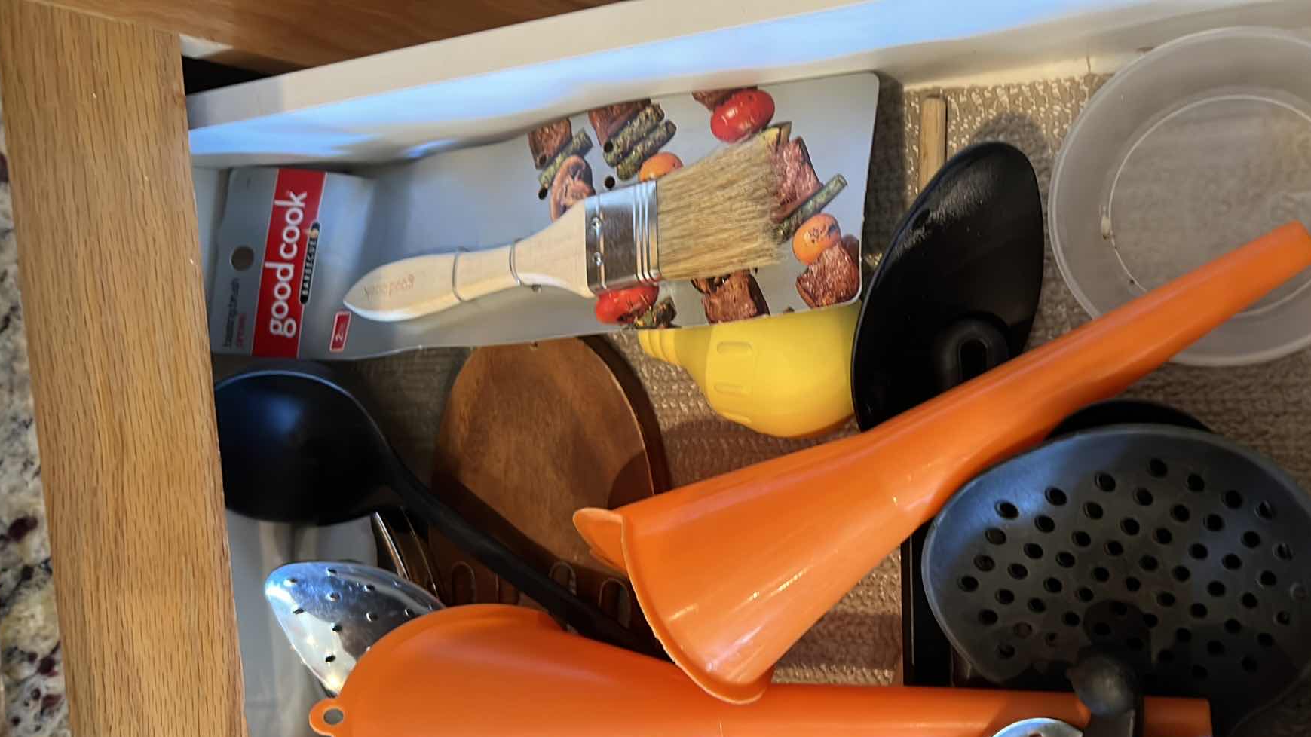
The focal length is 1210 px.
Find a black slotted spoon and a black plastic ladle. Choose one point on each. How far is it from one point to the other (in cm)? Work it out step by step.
Black slotted spoon: at (1140, 567), depth ≈ 32.2 cm
Black plastic ladle: at (350, 475), depth ≈ 46.5 cm
Gap in the image plane ≈ 25.4 cm
Depth gap = 46.5 − 32.2 = 14.3 cm
Distance = √(gap in the image plane² + depth gap²) = √(25.4² + 14.3²) = 29.1 cm
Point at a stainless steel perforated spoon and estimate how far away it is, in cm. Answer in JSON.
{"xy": [341, 611], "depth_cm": 44.3}
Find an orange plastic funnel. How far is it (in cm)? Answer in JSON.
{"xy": [888, 478], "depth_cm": 32.2}
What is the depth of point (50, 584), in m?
0.343
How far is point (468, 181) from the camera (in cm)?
43.2
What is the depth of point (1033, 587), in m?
0.331
